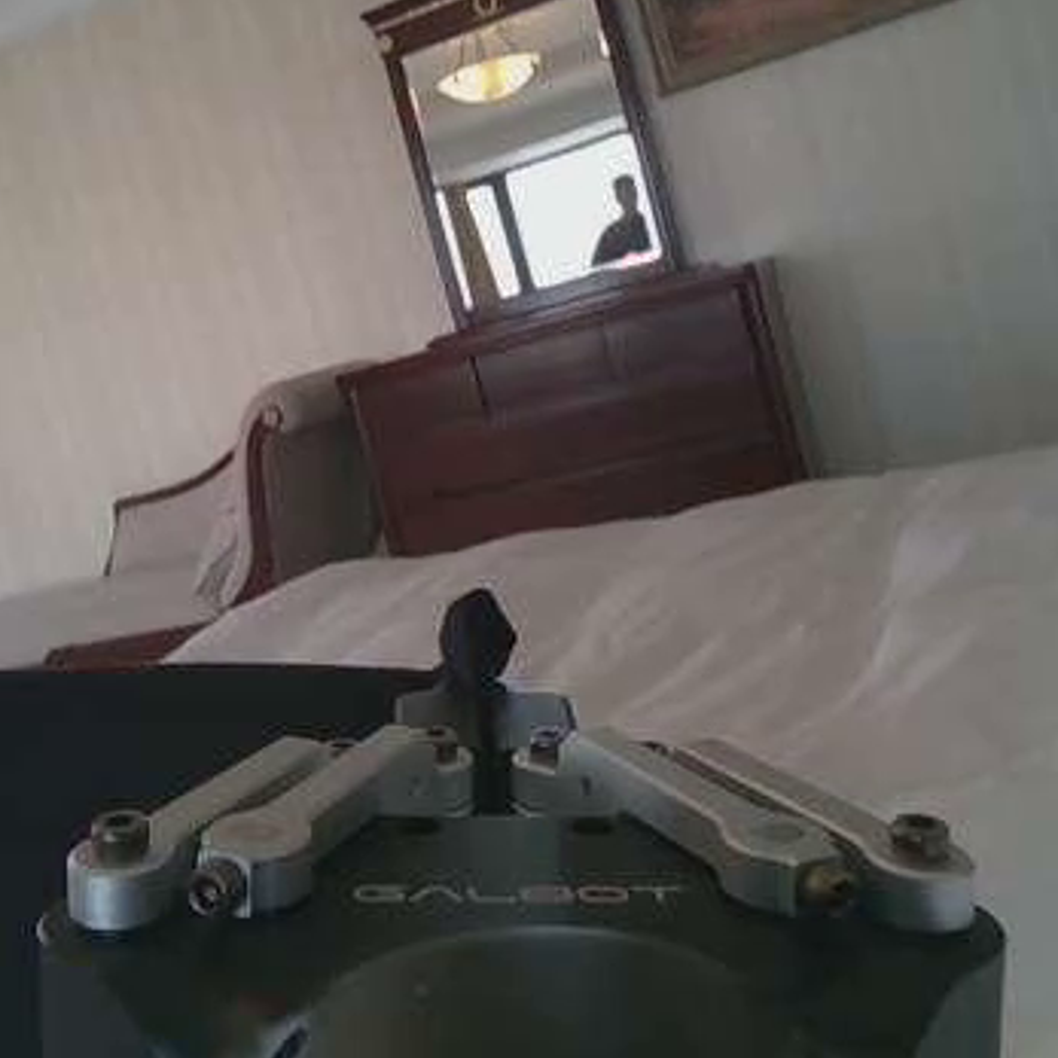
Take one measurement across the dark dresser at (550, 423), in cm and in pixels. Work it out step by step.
Physical size ≈ 113.7 cm
Opposite edges: (369, 469), (786, 364)
Apparent size = sqrt((786 - 369)^2 + (469 - 364)^2) = 430 px
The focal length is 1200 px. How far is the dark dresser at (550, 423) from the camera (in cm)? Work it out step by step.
Depth = focal length * physical size / apparent size = 1200 * 113.7 / 430 = 317.3 cm
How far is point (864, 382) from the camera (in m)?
3.265
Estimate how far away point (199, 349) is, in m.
3.985
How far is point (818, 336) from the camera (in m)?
3.287
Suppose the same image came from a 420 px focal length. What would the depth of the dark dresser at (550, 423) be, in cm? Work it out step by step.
Depth = focal length * physical size / apparent size = 420 * 113.7 / 430 = 111.1 cm
